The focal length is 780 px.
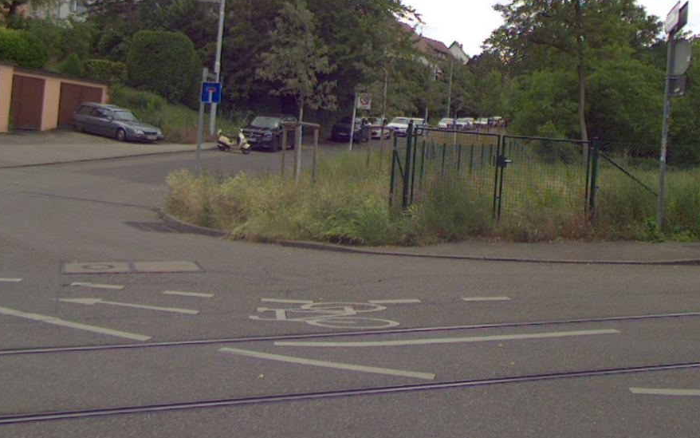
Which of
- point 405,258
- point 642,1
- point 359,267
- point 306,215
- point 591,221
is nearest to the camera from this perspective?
point 359,267

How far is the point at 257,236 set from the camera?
40.0 ft

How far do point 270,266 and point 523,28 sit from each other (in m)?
40.2

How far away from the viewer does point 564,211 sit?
13.0 meters

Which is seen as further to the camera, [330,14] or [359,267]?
[330,14]

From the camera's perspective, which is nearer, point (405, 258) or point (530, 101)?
point (405, 258)

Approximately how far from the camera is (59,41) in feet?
166

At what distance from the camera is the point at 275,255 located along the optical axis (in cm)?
999

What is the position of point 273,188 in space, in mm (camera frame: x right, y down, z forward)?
(-1408, -538, 14207)

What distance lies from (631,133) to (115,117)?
42935mm

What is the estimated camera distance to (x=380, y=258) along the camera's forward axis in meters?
10.1

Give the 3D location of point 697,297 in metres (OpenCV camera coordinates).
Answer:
(3.48, 0.75, 8.18)

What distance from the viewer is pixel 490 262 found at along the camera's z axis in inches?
399

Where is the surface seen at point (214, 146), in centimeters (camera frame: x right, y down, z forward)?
(-578, -294, 3279)

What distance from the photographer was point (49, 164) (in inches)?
857

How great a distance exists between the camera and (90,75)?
36.5m

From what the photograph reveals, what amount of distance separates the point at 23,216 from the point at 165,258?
178 inches

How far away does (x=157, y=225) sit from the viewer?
1292 cm

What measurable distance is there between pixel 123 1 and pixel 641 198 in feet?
150

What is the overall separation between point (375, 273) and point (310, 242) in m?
2.83

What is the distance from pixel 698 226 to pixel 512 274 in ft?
19.8

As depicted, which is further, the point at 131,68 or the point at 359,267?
the point at 131,68

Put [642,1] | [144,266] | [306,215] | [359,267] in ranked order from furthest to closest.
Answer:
[642,1]
[306,215]
[359,267]
[144,266]
